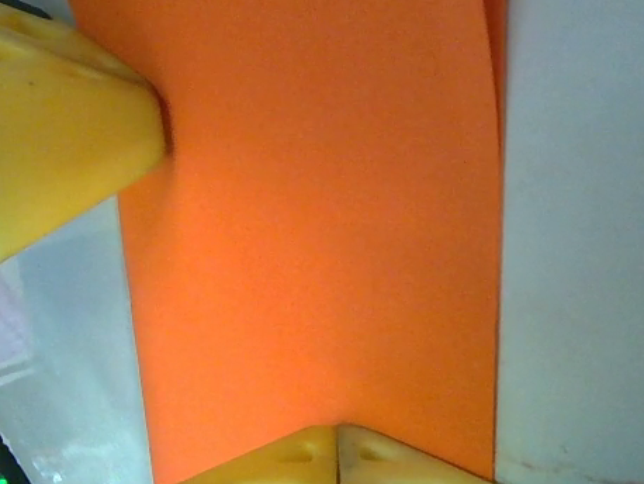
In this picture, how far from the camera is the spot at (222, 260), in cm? 10.7 centimeters
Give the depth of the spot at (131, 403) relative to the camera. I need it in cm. 16.6 centimeters
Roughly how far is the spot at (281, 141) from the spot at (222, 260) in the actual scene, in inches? 1.2 inches
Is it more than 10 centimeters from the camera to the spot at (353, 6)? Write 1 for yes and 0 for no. 0
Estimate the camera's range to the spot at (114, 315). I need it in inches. 6.2 inches
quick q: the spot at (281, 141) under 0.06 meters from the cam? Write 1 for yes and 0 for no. 0
